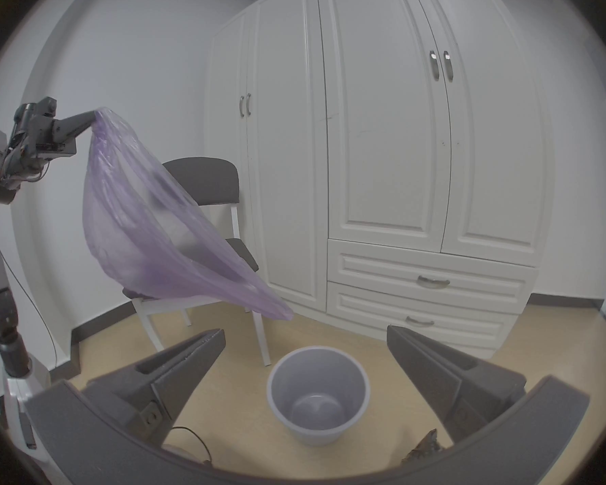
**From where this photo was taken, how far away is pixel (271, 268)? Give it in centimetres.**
approx. 88.9 cm

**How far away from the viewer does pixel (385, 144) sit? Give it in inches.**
approx. 18.8 in

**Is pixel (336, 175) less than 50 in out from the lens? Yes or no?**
yes

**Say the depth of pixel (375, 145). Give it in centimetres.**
approx. 49.3 cm

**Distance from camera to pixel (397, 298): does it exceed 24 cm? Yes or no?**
yes

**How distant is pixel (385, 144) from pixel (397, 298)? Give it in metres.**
approx. 0.535 m

